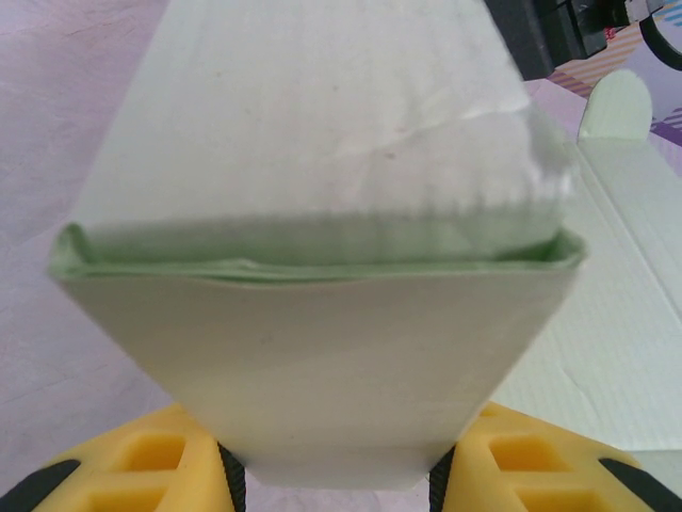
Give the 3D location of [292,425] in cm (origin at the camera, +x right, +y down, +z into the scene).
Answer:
(-0.7, 2.9, 7.2)

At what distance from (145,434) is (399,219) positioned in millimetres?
61

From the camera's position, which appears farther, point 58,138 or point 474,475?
point 58,138

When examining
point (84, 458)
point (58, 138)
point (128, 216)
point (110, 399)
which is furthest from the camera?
point (58, 138)

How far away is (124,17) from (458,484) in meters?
0.374

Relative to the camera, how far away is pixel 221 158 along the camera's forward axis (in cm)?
4.8

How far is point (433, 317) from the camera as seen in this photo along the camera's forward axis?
4.9 centimetres

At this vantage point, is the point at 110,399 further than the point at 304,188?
Yes

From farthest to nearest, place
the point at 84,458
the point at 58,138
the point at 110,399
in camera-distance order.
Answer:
the point at 58,138 > the point at 110,399 > the point at 84,458

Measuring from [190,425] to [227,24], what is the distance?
2.65 inches

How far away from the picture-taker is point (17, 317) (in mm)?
180

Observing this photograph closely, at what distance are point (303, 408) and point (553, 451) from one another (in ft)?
0.131

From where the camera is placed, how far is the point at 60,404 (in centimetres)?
16.7

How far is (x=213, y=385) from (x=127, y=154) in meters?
0.034

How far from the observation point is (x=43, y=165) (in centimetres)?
22.4

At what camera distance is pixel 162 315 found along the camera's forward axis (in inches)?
1.95

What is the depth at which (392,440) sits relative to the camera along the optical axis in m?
0.075

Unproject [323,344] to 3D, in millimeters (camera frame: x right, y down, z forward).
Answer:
(-1, 11, 53)

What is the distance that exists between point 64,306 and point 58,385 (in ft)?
0.119

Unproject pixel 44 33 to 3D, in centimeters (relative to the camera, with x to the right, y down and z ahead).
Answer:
(-19.6, -15.1, 28.0)

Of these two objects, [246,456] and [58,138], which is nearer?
[246,456]

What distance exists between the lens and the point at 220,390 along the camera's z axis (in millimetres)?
63

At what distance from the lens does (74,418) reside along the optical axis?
0.165 m
